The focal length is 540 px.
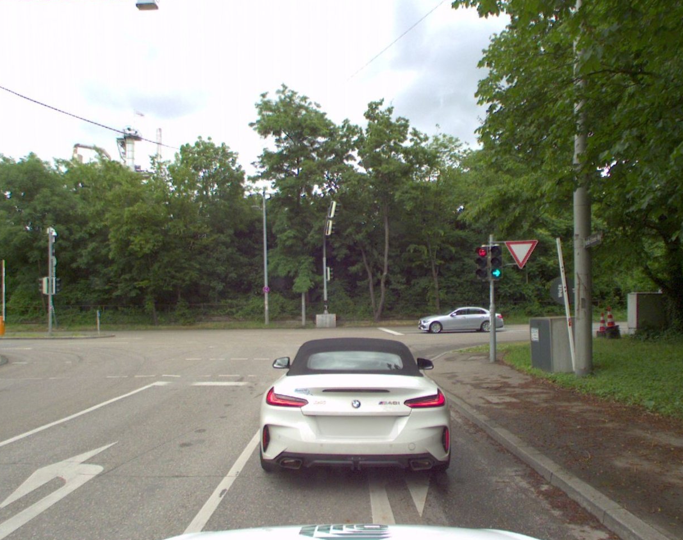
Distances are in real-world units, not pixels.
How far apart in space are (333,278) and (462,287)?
1019 centimetres

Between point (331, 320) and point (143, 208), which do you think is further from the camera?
point (331, 320)

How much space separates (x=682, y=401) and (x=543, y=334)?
4763 mm

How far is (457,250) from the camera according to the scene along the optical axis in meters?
41.7

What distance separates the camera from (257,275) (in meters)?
43.0

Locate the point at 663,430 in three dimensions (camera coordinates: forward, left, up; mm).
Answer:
(6293, -3766, -1862)

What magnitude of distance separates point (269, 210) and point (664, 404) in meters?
35.8

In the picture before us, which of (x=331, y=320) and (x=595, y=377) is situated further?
(x=331, y=320)

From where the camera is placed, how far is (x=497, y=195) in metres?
17.0

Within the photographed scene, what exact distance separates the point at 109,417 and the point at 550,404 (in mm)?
6803

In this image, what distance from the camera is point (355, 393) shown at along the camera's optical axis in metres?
4.73

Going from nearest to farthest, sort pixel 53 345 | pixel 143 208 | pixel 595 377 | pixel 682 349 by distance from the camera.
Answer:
pixel 595 377
pixel 682 349
pixel 53 345
pixel 143 208

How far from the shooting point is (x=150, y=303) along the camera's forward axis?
39.5 meters

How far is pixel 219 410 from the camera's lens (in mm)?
8654

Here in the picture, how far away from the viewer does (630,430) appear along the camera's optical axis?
638 centimetres

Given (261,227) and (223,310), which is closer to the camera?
(223,310)

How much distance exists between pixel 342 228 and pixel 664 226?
26524 millimetres

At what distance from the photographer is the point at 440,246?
1755 inches

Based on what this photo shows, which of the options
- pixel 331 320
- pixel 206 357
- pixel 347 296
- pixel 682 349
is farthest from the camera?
pixel 347 296

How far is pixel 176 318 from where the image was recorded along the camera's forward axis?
40.5 m

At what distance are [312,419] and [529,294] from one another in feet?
129

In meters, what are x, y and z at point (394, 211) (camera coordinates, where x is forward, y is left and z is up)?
(40.29, -3.77, 4.14)

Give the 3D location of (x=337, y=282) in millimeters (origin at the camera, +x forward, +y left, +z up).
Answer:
(41361, 374, -1052)
